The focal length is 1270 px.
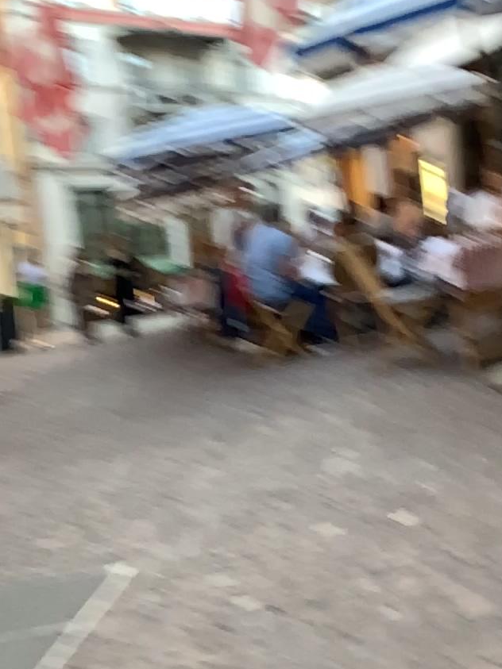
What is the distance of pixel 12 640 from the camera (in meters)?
4.26

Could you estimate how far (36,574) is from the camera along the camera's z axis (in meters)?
4.99

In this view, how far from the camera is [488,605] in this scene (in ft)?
12.2

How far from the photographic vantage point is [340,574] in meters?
4.27
